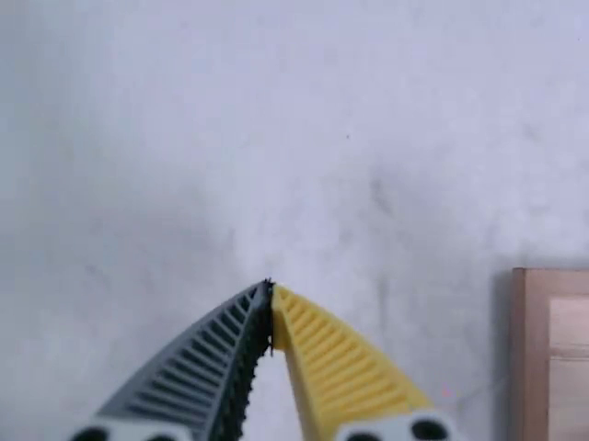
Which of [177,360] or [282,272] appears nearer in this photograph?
[177,360]

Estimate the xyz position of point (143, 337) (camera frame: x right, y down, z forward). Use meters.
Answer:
(-0.059, 0.046, 0.164)

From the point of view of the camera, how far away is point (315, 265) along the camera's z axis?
0.168 metres

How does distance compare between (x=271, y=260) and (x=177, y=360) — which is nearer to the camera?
(x=177, y=360)

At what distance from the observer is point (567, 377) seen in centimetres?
16.5

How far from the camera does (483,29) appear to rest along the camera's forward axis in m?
0.178

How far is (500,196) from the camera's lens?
6.78 inches

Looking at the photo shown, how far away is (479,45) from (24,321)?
21.7cm

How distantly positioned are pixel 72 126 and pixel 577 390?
0.754 feet

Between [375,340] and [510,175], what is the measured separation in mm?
88

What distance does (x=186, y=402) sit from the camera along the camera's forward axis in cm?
8.1

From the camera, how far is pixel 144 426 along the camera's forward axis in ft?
0.248

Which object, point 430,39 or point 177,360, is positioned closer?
point 177,360

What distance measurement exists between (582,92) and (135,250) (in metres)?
0.198

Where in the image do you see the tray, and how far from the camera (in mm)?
(542,349), 164 mm

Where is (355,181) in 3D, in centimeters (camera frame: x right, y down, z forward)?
(2.5, -1.6, 17.1)

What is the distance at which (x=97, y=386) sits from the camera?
0.531 feet

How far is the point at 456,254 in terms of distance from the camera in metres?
0.170
